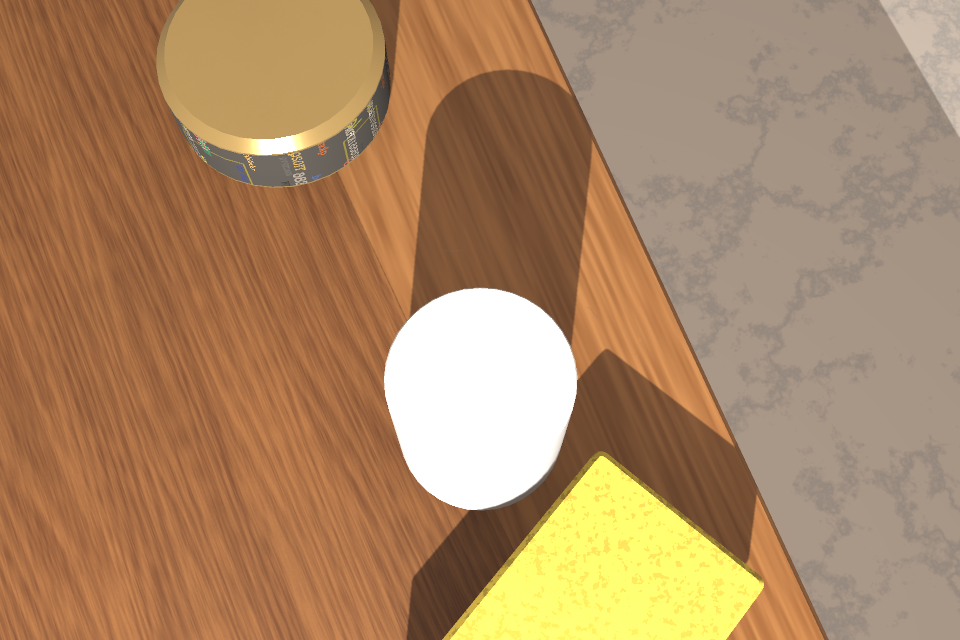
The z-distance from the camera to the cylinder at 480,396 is 33.2 centimetres.
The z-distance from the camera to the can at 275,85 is 40.4 centimetres.
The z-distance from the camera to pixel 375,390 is 40.3 centimetres.
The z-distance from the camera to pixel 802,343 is 123.4 centimetres.
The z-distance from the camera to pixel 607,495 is 36.1 centimetres.
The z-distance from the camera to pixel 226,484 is 39.1 centimetres.
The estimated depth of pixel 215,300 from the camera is 41.4 centimetres.
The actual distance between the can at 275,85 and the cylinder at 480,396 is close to 14.9 centimetres.
